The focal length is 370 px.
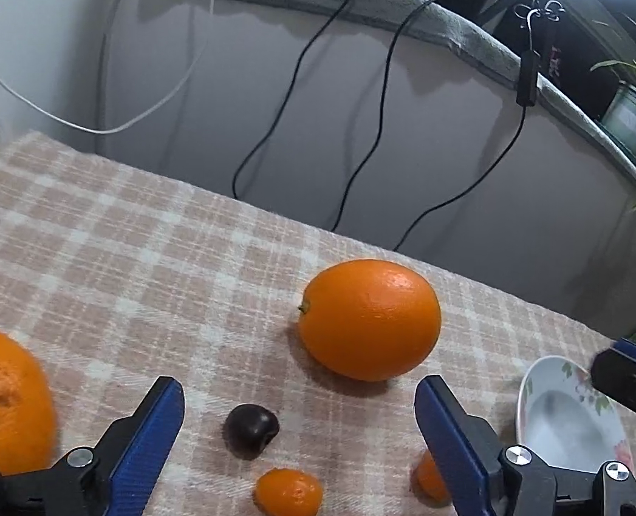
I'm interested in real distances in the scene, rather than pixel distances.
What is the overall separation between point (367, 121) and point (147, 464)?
405mm

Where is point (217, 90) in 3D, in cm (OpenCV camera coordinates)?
(-11.1, -19.0, 38.0)

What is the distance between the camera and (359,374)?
0.182 metres

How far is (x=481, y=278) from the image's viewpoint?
1.878 feet

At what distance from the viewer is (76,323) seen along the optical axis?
0.157m

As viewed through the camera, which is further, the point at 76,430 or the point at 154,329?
the point at 154,329

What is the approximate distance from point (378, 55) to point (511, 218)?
299 mm

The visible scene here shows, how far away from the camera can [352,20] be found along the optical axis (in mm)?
322

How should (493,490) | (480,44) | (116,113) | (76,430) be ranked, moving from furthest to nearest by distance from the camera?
(116,113) > (480,44) > (76,430) > (493,490)

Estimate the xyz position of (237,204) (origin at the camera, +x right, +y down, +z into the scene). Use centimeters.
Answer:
(-5.7, -3.9, 26.3)

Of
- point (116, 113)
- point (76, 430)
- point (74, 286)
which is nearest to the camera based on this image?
point (76, 430)

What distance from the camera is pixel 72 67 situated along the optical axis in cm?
28.7

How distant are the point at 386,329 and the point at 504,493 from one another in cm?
11.0

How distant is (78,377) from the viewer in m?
0.141

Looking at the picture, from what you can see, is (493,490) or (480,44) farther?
(480,44)

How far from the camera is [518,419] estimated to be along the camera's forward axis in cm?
18.6

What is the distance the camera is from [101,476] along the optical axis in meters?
0.060

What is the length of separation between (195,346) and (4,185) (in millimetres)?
181

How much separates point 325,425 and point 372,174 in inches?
13.49

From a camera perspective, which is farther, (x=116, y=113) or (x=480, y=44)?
(x=116, y=113)

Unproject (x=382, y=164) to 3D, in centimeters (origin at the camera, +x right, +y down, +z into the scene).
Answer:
(7.9, -11.5, 44.5)

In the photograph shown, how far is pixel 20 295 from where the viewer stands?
5.90 inches

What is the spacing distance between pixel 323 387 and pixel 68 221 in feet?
0.602
